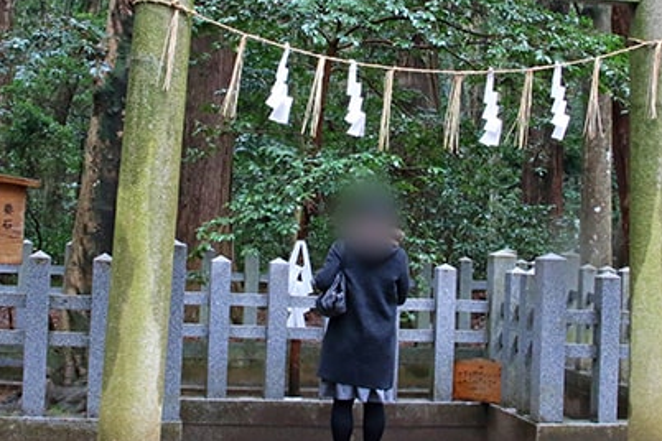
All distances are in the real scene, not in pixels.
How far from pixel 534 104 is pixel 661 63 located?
7.33 m

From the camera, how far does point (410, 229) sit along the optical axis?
11.8 meters

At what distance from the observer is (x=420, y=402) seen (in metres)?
7.50

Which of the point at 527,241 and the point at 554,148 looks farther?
the point at 554,148

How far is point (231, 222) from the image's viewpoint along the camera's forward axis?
328 inches

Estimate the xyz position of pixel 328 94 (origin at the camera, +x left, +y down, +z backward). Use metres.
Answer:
(0.02, -1.13, -9.39)

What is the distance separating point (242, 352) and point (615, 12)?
283 inches

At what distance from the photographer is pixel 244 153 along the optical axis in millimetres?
9505

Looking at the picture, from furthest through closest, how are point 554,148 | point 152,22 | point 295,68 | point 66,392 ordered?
point 554,148, point 295,68, point 66,392, point 152,22

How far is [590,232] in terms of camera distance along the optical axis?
1272 cm

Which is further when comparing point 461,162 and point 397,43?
point 461,162

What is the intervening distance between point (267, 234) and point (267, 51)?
1653 millimetres

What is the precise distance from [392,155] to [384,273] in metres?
2.29

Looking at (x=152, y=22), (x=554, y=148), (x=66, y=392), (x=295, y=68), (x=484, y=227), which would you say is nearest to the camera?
(x=152, y=22)

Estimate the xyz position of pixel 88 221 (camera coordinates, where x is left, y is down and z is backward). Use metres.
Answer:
(1.89, 0.00, -8.26)

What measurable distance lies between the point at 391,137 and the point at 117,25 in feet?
9.02

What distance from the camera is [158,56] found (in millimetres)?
5414

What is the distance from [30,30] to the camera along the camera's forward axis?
9729 mm

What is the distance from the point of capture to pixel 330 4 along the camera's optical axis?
8.10m

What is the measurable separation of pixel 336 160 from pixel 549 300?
2.04 meters

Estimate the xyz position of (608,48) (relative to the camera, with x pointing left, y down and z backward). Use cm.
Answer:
(-227, -141, -857)

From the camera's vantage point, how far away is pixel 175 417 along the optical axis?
20.5 feet

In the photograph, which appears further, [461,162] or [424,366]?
[461,162]
